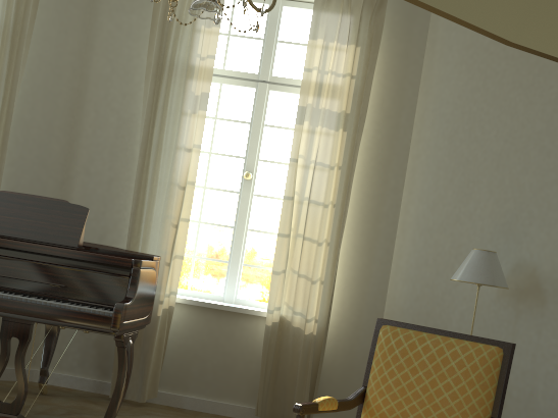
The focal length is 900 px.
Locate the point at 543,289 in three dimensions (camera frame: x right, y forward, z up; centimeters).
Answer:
(173, 592, -53)

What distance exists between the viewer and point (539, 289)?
19.5 ft

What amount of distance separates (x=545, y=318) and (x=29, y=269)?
3.27 meters

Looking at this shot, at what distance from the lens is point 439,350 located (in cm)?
397

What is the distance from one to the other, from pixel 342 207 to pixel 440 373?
309 centimetres

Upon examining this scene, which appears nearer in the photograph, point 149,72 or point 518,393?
point 518,393

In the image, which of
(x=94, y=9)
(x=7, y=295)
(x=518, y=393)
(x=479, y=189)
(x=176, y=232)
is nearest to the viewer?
(x=7, y=295)

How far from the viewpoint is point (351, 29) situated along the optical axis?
6.96 m

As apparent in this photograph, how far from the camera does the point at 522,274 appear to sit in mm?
6061

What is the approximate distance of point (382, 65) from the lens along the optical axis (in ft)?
23.3

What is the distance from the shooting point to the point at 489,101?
21.4ft

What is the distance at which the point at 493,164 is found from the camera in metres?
6.40

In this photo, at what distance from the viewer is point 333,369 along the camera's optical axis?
6.97 meters

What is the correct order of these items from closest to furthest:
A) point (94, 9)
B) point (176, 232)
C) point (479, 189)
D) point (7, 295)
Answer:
1. point (7, 295)
2. point (479, 189)
3. point (176, 232)
4. point (94, 9)

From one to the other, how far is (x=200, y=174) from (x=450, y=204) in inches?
82.9

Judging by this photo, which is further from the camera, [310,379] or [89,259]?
[310,379]

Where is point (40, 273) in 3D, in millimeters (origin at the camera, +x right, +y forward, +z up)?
(-1393, 5250, -378)

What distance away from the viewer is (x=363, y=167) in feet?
23.2

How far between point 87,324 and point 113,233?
7.52 ft

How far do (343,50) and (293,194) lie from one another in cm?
115

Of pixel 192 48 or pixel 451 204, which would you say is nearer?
pixel 451 204

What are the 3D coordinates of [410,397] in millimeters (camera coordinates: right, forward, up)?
(584, 3985, -835)

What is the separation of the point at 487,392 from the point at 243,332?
346 centimetres
